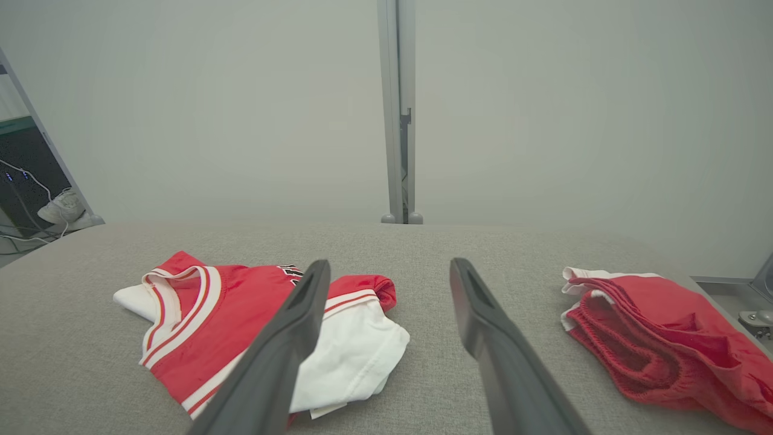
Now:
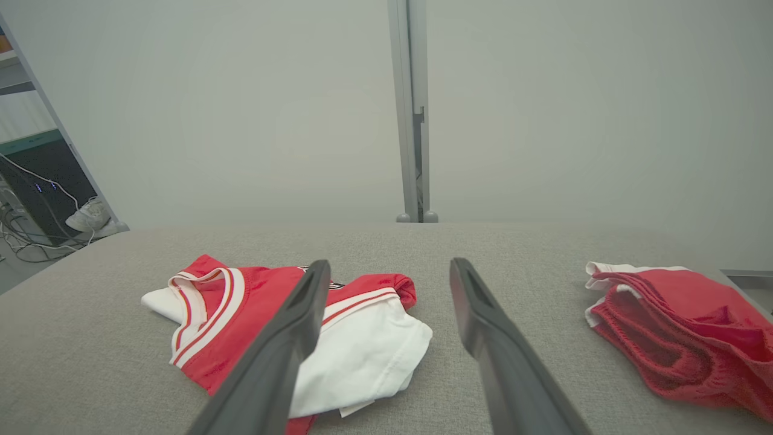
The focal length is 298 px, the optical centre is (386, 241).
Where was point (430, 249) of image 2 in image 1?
[412, 251]
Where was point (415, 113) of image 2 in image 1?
[402, 115]
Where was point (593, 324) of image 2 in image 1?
[568, 328]
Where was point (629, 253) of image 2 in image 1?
[605, 259]
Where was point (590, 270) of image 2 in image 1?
[567, 275]
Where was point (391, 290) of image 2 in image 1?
[371, 292]
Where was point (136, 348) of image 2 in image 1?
[106, 347]
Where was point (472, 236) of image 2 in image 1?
[454, 239]
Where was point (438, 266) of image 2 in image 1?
[420, 267]
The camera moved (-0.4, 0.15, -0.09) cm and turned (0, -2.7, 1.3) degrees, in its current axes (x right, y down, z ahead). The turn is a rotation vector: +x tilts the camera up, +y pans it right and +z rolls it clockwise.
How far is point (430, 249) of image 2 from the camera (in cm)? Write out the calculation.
Match in image 1: (412, 251)
Lens distortion: small
Without the rotation = (412, 251) rotated by (0, 2.7, -1.3) degrees = (426, 250)
Parallax in x = 426 − 430 = -4 px, too small to triangulate
Depth ≈ 41.1 cm
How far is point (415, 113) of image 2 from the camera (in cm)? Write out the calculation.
Match in image 1: (402, 115)
Lens distortion: small
Without the rotation = (402, 115) rotated by (0, 2.7, -1.3) degrees = (413, 114)
Parallax in x = 413 − 415 = -2 px, too small to triangulate
Depth ≈ 68.1 cm
